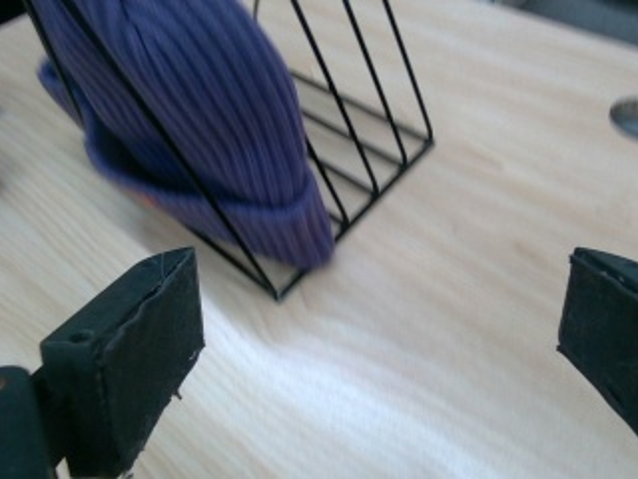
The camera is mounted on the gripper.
Q1. What's the range from the camera to the spot at pixel (497,378) in centimetres? Roughly is fine.
A1. 21cm

Q2. Based on this photo, what's the distance between the spot at pixel (591,198) and the spot at pixel (308,414) in centimetres? Roughly is fine.
A2. 21cm

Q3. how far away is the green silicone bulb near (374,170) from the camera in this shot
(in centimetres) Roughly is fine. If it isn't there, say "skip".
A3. skip

Q4. Depth to the thick rolled cuff near (252,214), please. (in centimetres) Roughly is fine. If it isn't there, say "skip".
A4. 22cm

